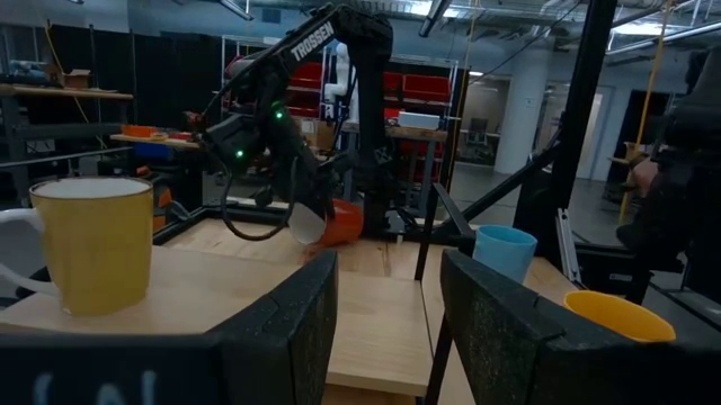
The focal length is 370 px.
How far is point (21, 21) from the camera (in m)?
3.795
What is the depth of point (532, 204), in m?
0.796
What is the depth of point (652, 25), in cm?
410.9
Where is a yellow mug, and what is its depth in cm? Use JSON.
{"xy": [91, 214], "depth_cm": 30.8}
